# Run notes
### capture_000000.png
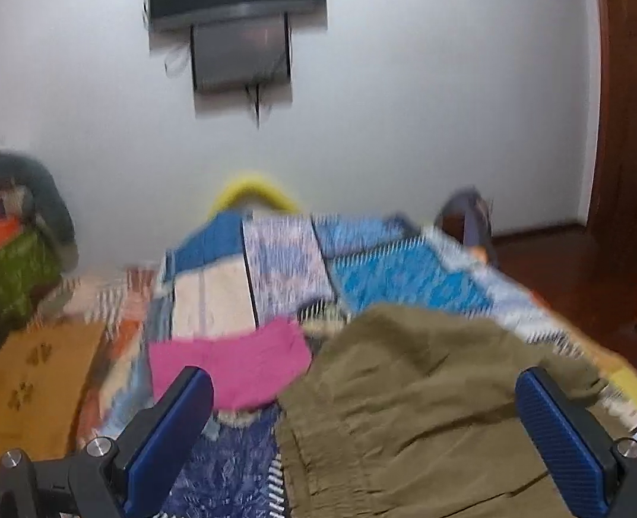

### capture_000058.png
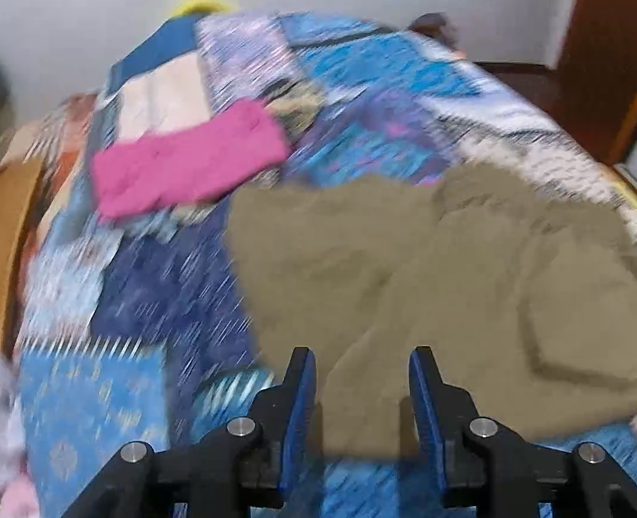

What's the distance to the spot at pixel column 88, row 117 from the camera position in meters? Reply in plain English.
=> The depth is 0.733m.
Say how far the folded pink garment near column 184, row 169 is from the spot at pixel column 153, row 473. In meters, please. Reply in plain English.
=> Straight line: 0.434m.
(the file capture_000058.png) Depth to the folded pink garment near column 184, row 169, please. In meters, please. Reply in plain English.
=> It's about 0.442m away.
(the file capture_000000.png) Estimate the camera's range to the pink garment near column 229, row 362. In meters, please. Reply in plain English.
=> Approximately 0.568m.
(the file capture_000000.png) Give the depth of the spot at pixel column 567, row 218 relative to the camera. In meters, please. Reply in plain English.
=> 2.038m.
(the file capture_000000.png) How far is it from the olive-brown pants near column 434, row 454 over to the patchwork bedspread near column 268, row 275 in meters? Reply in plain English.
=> approx 0.506m
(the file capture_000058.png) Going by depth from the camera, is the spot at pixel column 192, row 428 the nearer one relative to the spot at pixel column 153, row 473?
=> No.
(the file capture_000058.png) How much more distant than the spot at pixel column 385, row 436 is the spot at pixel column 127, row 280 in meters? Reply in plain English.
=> 0.160m farther.
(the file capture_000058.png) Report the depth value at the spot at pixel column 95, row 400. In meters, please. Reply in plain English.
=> Close to 0.235m.
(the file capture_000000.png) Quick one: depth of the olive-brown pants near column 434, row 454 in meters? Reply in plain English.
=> Depth: 0.284m.
